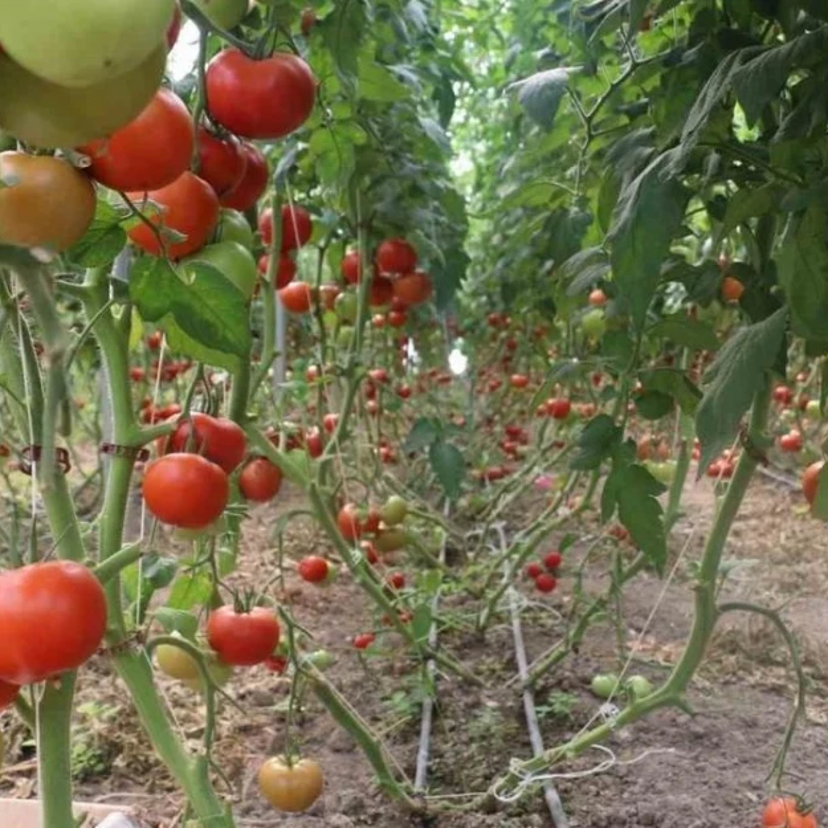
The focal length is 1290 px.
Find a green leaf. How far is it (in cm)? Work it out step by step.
Location: (645, 232)
Endpoints: (627, 314), (663, 155)
Size in the image = sqrt((663 - 627)**2 + (314 - 155)**2) = 163 px
Actual size ~ 12.1 cm
Depth = focal length * actual size / size in the image = 1290 * 12.1 / 163 = 95.8 cm
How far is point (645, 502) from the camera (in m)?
1.293
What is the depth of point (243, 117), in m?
0.937
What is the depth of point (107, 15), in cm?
48.7
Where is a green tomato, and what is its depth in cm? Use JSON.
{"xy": [61, 103], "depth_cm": 52.7}
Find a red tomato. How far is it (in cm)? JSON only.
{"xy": [35, 621], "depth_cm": 68.2}
